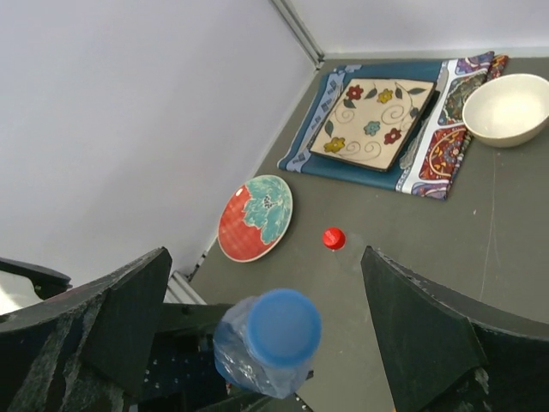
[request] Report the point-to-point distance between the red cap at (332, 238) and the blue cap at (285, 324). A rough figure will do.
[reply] Approximately 336 millimeters.
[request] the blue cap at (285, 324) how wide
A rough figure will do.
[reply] Approximately 30 millimeters.
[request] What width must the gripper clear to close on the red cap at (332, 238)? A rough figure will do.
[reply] Approximately 31 millimeters.
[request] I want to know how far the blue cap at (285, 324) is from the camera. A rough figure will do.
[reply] Approximately 138 millimeters.
